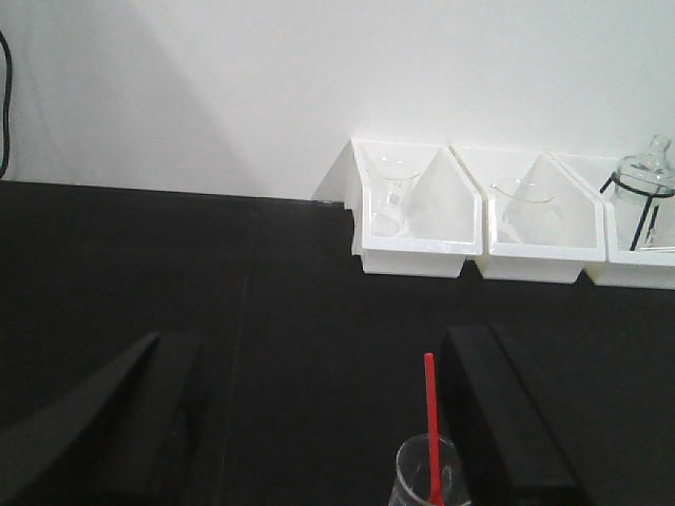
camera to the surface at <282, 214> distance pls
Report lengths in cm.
79.4 cm
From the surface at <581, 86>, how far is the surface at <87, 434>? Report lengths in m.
0.859 m
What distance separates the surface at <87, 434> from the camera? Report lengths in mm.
75 mm
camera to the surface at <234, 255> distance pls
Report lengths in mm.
688 mm
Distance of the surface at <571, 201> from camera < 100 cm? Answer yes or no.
yes
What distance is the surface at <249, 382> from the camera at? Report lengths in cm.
50.4 cm
